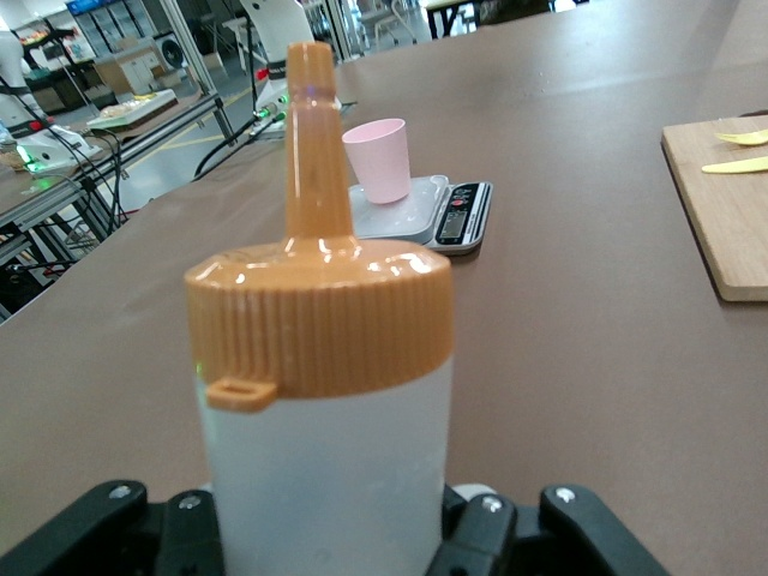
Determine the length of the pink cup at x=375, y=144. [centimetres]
10.0 centimetres

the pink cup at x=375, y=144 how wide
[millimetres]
64 millimetres

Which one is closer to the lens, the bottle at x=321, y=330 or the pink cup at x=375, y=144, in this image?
the bottle

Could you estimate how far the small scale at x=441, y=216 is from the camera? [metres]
0.537 metres

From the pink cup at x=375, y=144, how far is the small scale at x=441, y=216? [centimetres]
11.0 centimetres

